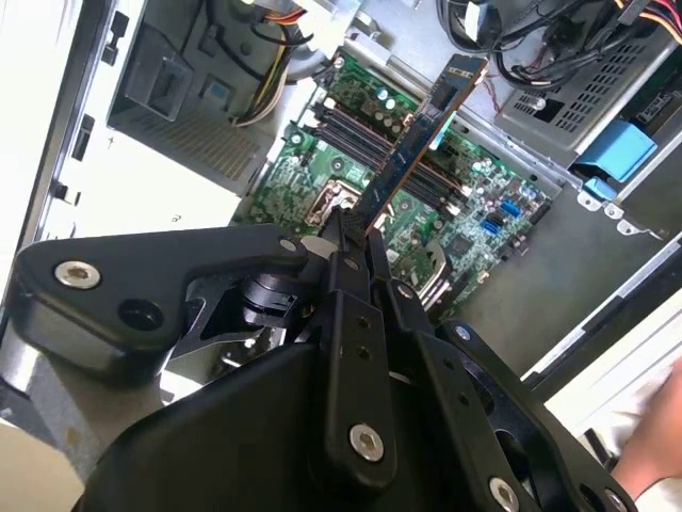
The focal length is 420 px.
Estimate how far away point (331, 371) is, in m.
0.074
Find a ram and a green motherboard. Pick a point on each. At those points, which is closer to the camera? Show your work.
Ram: pixel (421, 139), depth: about 14.5 cm
Green motherboard: pixel (320, 181), depth: about 39.2 cm
Depths: 14.5 < 39.2
Answer: ram
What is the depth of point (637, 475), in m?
0.711
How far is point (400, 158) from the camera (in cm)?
15.3
